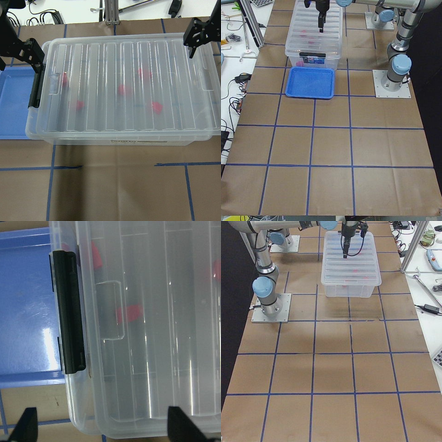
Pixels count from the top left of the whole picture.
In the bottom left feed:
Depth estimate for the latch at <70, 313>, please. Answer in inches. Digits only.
12.2

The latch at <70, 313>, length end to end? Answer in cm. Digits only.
17.7

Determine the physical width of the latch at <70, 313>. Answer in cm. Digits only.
3.4

